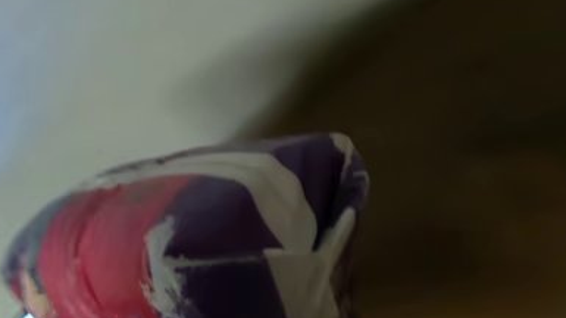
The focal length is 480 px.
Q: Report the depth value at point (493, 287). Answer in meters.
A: 0.208 m
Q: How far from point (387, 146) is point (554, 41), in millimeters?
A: 82 mm
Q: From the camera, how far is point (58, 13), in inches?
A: 7.7 in
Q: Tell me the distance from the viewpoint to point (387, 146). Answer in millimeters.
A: 253 mm
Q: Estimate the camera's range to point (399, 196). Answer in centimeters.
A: 24.3 cm
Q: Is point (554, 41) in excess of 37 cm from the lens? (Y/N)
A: N
